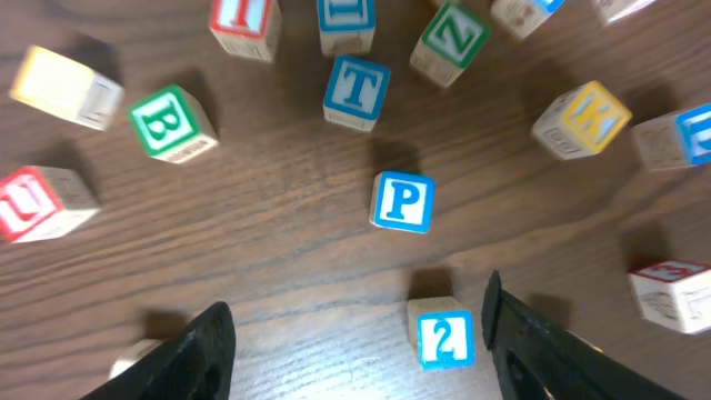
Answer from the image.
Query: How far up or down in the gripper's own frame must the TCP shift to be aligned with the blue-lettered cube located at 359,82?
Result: 47 mm up
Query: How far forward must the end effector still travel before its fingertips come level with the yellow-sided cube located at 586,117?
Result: 127 mm
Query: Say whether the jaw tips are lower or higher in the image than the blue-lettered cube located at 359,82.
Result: Lower
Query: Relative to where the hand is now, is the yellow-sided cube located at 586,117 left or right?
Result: Right
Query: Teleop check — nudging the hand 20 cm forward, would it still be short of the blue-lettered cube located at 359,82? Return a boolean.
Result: False
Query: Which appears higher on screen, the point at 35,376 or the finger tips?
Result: The finger tips
